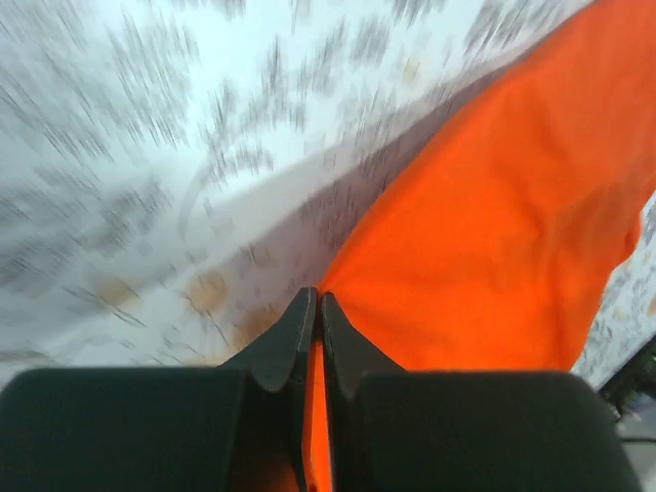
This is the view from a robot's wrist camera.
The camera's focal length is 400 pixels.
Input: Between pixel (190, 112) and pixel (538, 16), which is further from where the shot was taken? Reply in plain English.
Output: Pixel (538, 16) is further away.
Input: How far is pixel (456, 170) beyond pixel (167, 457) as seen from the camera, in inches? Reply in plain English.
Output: Around 7.6 inches, I think.
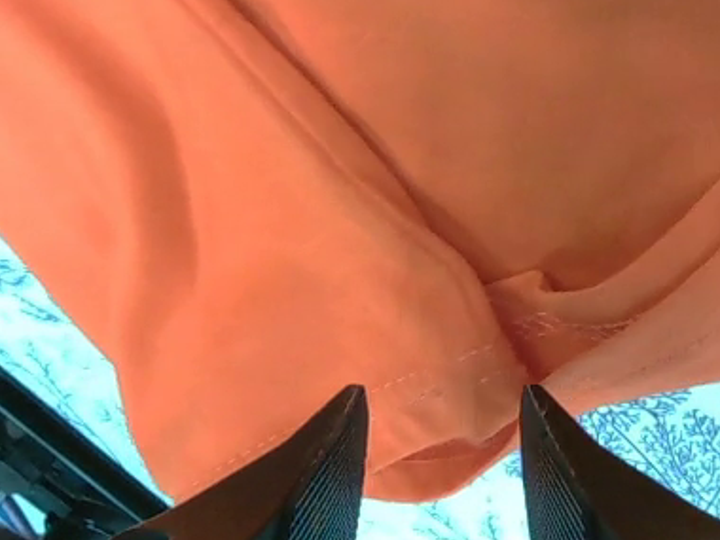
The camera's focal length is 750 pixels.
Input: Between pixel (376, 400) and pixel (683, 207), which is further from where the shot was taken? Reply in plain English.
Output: Pixel (376, 400) is further away.
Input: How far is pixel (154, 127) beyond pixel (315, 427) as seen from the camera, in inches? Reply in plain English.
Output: Around 1.8 inches, I think.
